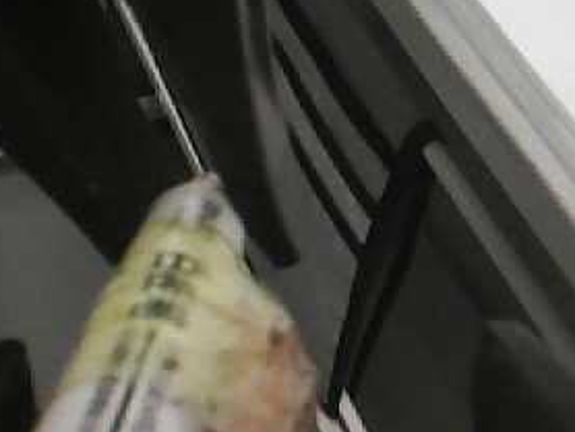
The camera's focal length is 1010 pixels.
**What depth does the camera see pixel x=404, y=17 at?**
14.3in

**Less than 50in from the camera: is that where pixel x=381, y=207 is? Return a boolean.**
true

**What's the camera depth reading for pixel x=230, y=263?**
4.6in

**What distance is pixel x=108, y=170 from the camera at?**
5.4in

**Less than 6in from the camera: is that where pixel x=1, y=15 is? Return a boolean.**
true

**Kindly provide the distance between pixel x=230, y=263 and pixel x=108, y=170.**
1.2in

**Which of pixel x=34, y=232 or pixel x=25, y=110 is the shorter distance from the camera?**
pixel x=25, y=110

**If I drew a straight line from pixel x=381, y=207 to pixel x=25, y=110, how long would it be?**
15.3in

